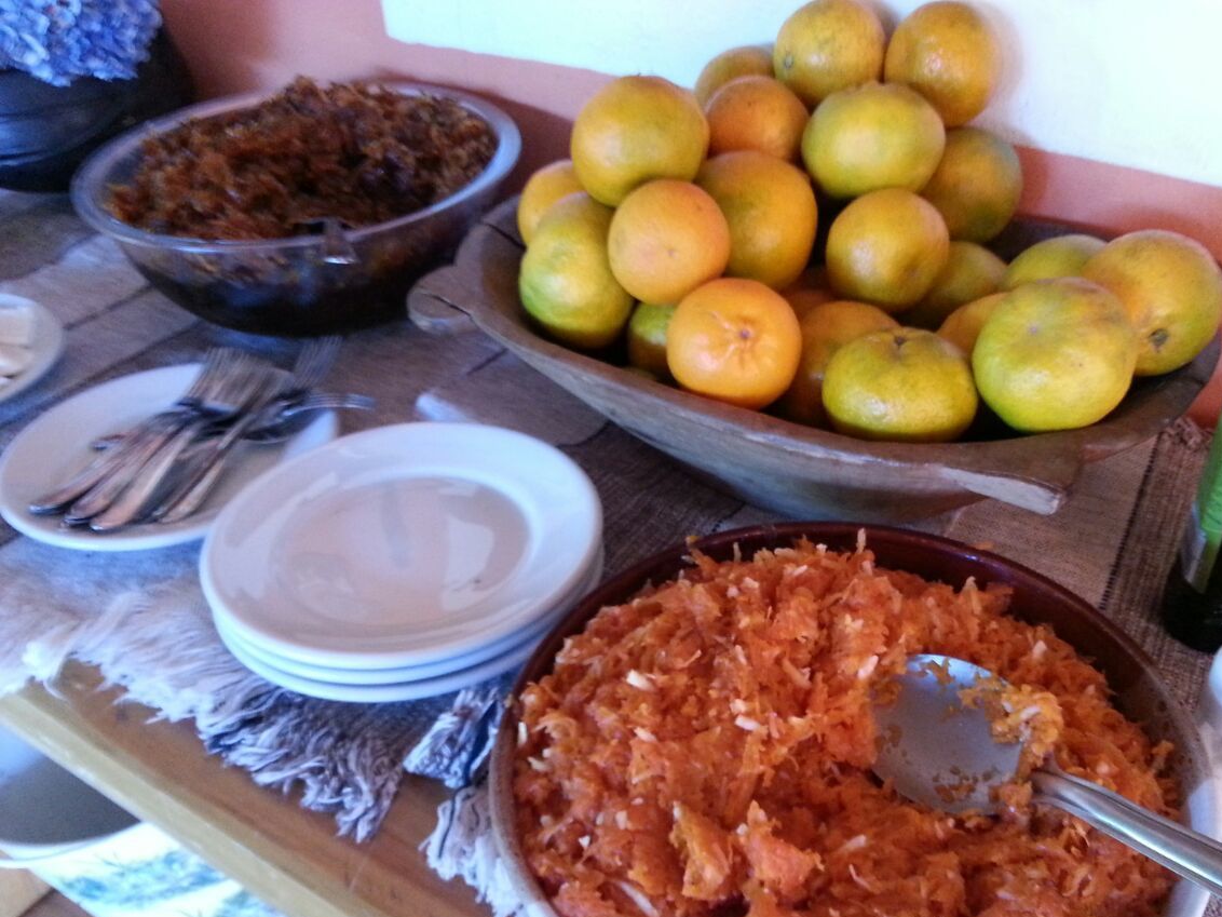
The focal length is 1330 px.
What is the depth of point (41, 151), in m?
0.952
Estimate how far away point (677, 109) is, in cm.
66.7
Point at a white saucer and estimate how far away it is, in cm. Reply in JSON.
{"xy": [403, 547], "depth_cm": 65.6}
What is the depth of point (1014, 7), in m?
0.724
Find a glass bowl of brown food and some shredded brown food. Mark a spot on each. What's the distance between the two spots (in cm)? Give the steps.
Glass bowl of brown food: pixel (300, 199), depth ≈ 85.5 cm
Shredded brown food: pixel (304, 163), depth ≈ 87.5 cm
Offset across the image ≈ 2.9 cm
Depth offset = 87.5 − 85.5 = 2.0 cm
Straight-line distance = √(offset across the image² + depth offset²) = √(2.9² + 2.0²) = 3.5 cm
